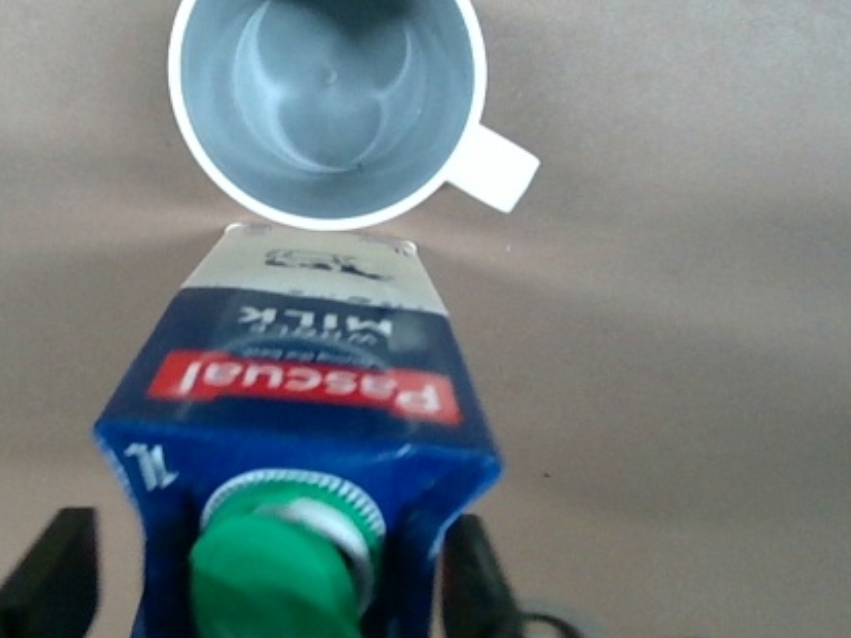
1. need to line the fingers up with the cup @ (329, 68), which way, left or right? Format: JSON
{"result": "right"}
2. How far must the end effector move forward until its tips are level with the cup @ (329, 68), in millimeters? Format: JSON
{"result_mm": 143}
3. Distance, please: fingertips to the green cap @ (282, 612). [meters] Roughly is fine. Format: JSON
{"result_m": 0.04}
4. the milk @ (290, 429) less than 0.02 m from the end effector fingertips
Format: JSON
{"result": false}
